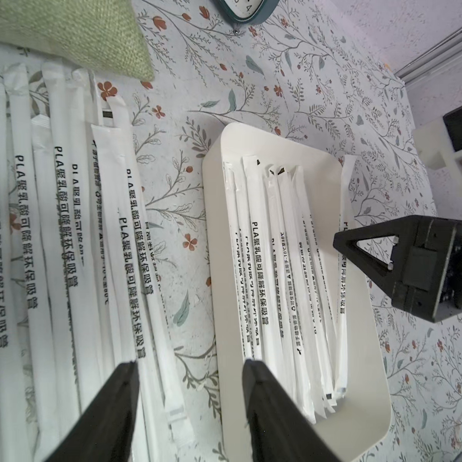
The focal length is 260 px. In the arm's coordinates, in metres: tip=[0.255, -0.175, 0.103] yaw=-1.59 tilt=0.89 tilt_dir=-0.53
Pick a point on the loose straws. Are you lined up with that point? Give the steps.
Loose straws: pixel (62, 240)
Where the gripper would land if lowered straight down: (197, 374)
Gap right in the picture ~ -0.044 m
Gap up in the picture ~ 0.061 m
Picture right, in the arm's axes = (cos(yaw), sin(yaw)) = (cos(-1.59), sin(-1.59)) = (-0.019, -1.000)
Picture up, in the arm's axes = (-sin(yaw), cos(yaw)) = (1.000, -0.019)
Move = gap right * picture right + gap up * picture up = -0.044 * (-0.019, -1.000) + 0.061 * (1.000, -0.019) = (0.062, 0.043) m
Goal = tip + move = (0.255, -0.175) + (0.062, 0.043) = (0.317, -0.132) m
Length of the move = sqrt(0.062**2 + 0.043**2) = 0.075 m
Lined up (within 0.02 m)? 0.075 >= 0.02, so no
